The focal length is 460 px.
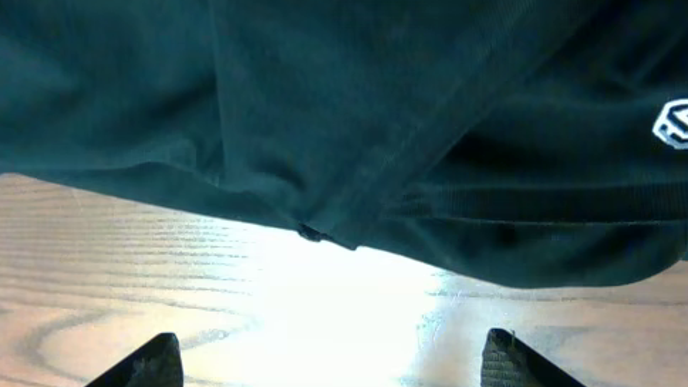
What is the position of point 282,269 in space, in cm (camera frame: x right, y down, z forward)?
(-3.3, 4.0, 24.0)

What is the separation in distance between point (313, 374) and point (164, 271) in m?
0.107

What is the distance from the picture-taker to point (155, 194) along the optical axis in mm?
210

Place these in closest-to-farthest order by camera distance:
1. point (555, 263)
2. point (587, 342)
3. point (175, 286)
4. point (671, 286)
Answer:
point (555, 263), point (671, 286), point (587, 342), point (175, 286)

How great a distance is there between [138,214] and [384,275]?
0.433 ft

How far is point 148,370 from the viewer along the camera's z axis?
0.077 metres

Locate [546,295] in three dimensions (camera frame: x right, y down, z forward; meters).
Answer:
(0.095, 0.048, 0.219)

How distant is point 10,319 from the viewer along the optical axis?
30.4 cm

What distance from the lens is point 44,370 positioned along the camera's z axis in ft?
1.065

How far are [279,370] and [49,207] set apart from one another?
0.532ft

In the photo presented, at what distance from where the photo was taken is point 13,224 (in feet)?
0.851

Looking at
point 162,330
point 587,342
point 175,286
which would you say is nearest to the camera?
point 587,342

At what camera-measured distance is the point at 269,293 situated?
0.818ft

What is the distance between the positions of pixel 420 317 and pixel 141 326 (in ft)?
0.563

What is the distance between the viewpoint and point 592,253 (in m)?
0.175

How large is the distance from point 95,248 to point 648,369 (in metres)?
0.298

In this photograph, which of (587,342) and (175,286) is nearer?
(587,342)

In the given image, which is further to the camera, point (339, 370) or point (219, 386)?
point (219, 386)

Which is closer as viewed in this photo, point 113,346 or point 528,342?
point 528,342

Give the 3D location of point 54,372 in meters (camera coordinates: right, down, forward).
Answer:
(-0.210, 0.129, 0.323)

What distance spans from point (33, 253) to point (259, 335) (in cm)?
14.5

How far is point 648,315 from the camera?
215mm

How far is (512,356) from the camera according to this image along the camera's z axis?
0.267 feet
